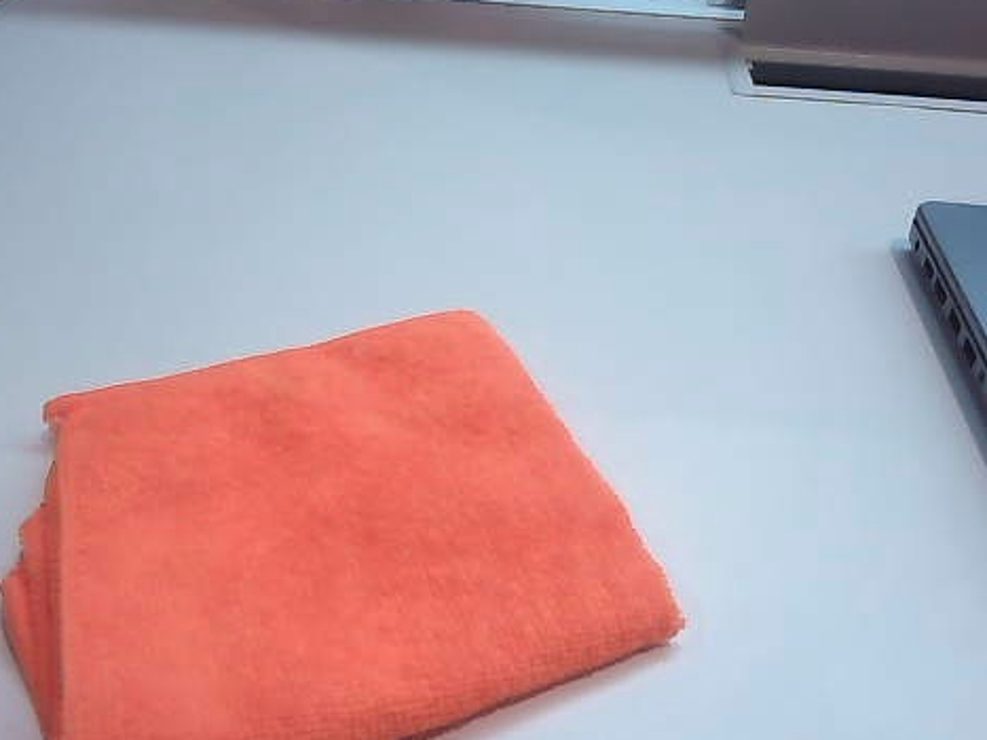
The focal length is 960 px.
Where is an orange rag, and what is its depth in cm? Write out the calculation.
Position in the image: (330, 559)
Opposite edges: (8, 641), (593, 463)
Span in pixels = √((593 − 8)² + (641 − 463)²) = 611 px
True span ≈ 16.5 cm
Depth = focal length × true span / span in pixels = 960 × 16.5 / 611 = 25.9 cm
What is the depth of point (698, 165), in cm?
50.8
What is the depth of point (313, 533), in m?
0.265
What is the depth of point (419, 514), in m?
0.273
